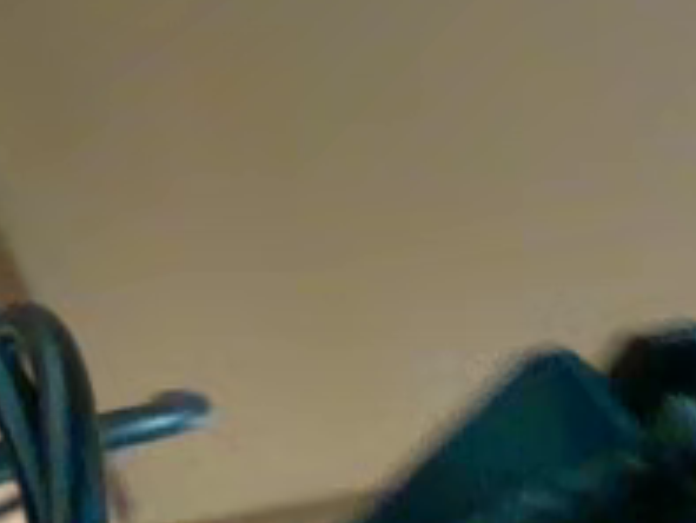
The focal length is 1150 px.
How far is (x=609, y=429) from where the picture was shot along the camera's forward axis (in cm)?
16.4

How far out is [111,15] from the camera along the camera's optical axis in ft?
2.759

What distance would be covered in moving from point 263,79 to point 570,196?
0.234 metres

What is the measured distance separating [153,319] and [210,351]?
5.4 centimetres

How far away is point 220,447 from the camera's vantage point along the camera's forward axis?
3.240ft

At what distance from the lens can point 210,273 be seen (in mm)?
920

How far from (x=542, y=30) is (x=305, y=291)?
0.253m

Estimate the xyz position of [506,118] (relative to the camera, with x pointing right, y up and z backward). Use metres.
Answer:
(0.104, 0.098, -0.861)

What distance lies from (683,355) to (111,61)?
724mm

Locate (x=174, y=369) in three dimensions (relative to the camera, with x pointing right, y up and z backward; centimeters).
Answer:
(-14.6, -9.0, -95.8)

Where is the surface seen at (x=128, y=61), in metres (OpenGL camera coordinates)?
(-0.163, 0.148, -0.854)

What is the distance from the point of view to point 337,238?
90.3 cm

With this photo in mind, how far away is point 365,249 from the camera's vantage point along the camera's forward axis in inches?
35.67

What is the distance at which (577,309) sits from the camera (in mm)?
920

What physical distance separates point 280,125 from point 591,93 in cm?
21.1

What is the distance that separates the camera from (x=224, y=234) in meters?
0.907

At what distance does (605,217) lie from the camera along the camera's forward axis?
88.9 centimetres
